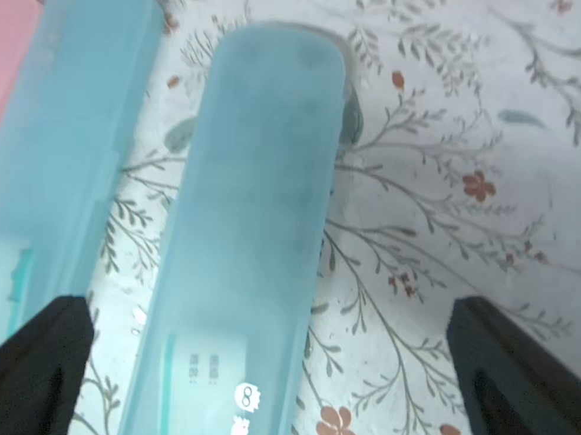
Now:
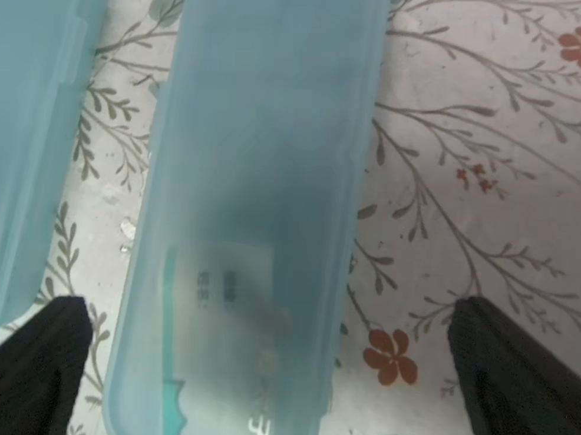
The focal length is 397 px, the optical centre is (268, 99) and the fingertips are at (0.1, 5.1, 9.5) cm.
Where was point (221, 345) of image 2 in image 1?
[205, 415]
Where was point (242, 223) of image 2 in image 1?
[225, 316]
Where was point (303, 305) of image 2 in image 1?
[269, 382]
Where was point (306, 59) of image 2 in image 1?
[277, 186]
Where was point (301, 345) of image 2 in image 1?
[266, 414]
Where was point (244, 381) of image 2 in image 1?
out of view
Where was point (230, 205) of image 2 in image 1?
[217, 300]
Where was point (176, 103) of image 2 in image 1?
[182, 218]
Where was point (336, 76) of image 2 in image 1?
[299, 199]
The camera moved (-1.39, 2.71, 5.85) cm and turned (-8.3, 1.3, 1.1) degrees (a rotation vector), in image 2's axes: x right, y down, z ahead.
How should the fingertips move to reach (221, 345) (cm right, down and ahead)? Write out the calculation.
Same point in image 1: (205, 415)
Lens distortion: small
Corrected for the turn = (205, 415) rotated by (8.3, -1.3, -1.1) degrees = (207, 332)
Parallax in x = 207 − 221 = -14 px
Pixels from centre = 207 − 268 = -61 px
Depth = (focal length × move right − pixels from centre × move ahead) ÷ parallax = (397 × (-1.39) − (-61) × 5.85) ÷ (-14) = (-551.83 − (-356.85)) ÷ (-14) = -194.98 ÷ (-14) = 13.9 cm
Right of the camera ≈ -1.7 cm
Down from the camera ≈ 8.1 cm
From the fingertips = (right, down, depth) − fingertips = (-1.7, 8.1, 13.9) − (0.1, 5.1, 9.5) = (-1.8, 3.0, 4.4) cm
If I closed now, would that point be between the fingertips? no
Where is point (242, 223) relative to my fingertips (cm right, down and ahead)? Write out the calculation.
Same point in image 1: (225, 316)
Lens distortion: small, but non-square pixels can throw off triangulation
Depth by eye ≈ 13.9 cm
Right of the camera ≈ -0.9 cm
Down from the camera ≈ 4.1 cm
From the fingertips = (right, down, depth) − fingertips = (-0.9, 4.1, 13.9) − (0.1, 5.1, 9.5) = (-1.0, -1.0, 4.4) cm
If I closed now, would that point be between the fingertips? no
